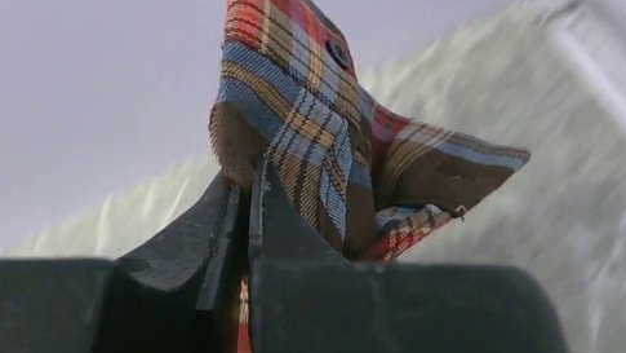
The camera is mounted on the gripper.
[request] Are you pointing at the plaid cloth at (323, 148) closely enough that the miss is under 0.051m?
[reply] Yes.
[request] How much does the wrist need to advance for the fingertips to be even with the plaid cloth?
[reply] 0.009m.
